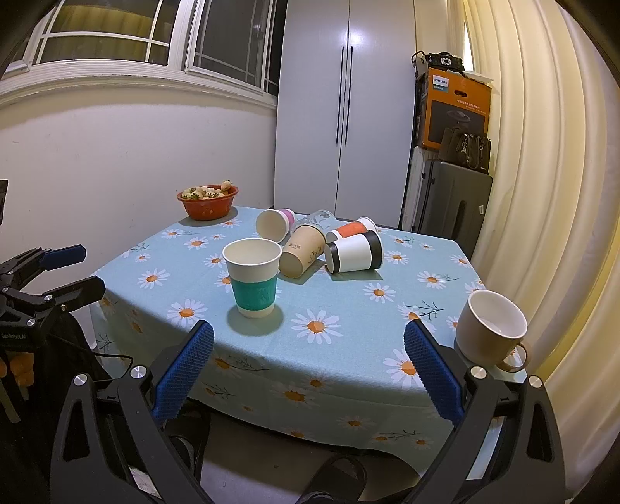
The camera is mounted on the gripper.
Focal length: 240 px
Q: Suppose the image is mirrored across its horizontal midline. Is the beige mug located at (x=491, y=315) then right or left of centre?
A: Right.
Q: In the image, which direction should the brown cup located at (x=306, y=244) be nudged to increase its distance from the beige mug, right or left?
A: Left.
